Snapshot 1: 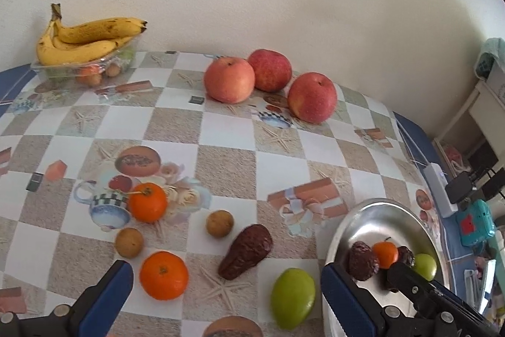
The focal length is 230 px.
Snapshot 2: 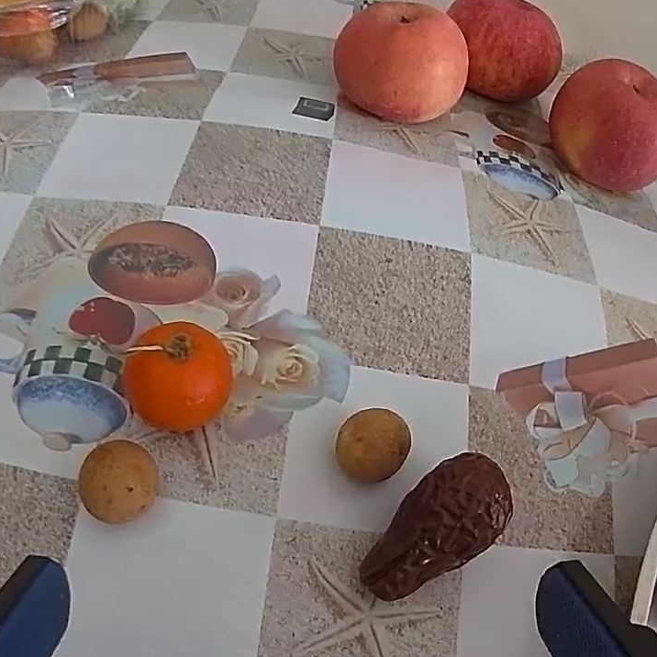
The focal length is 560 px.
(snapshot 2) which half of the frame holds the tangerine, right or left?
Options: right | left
left

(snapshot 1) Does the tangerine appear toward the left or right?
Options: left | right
left

